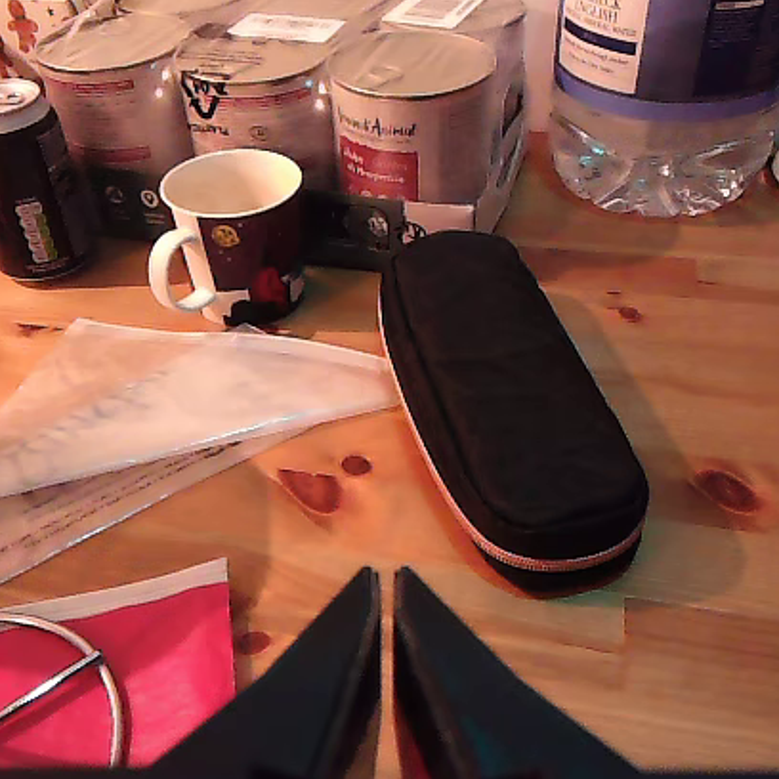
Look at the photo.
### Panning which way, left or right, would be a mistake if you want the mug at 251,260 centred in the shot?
right

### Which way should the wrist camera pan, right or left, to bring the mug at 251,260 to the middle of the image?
left

